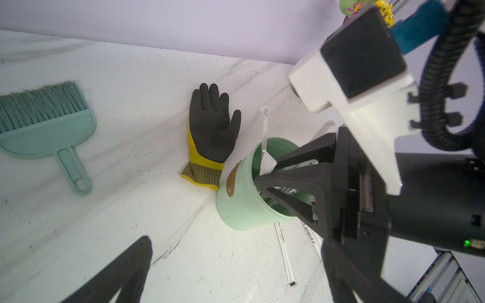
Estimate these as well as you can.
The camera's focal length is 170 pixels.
> lateral delta fingertips to the green hand brush at (44, 126)
[A] 30.4 centimeters right
[B] 30.4 centimeters left
B
> Tell me the along-axis distance from the gripper's tips to the green hand brush at (44, 126).
[A] 2.8 centimeters
[B] 5.3 centimeters
[C] 19.1 centimeters
[D] 10.1 centimeters
C
